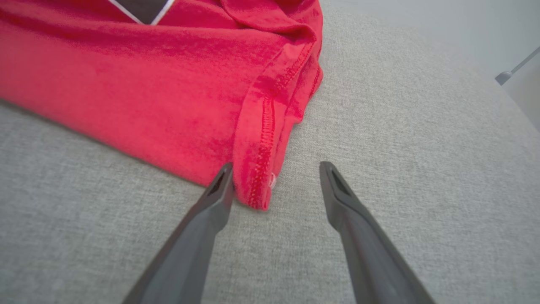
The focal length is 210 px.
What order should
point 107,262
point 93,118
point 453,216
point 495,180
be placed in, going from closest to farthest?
point 107,262, point 93,118, point 453,216, point 495,180

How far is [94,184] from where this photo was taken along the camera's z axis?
99mm

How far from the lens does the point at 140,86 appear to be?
0.125 metres

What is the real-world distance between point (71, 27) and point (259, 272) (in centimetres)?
18.5

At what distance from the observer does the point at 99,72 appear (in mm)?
122

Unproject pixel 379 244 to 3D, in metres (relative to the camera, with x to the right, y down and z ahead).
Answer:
(0.035, 0.030, 0.066)

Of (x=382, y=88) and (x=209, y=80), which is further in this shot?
(x=382, y=88)

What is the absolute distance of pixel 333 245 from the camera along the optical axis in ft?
0.348

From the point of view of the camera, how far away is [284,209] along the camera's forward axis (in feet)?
0.361

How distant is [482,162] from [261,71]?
0.631ft

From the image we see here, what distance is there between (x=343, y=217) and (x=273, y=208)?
0.040 meters

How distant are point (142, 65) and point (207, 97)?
0.048 metres

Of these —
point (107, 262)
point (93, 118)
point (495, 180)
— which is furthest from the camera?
point (495, 180)

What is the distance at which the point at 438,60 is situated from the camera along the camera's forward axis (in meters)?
0.255

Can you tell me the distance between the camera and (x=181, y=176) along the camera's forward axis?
0.108 meters

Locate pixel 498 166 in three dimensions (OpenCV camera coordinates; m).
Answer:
(0.192, 0.012, 0.168)

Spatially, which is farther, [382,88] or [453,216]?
[382,88]

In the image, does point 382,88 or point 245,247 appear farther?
point 382,88

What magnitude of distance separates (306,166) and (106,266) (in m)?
0.107

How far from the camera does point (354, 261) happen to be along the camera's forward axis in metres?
0.068

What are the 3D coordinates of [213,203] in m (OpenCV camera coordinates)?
(-0.021, 0.020, 0.079)

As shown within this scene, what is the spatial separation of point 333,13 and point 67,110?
0.972 feet

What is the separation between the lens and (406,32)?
29.0 centimetres
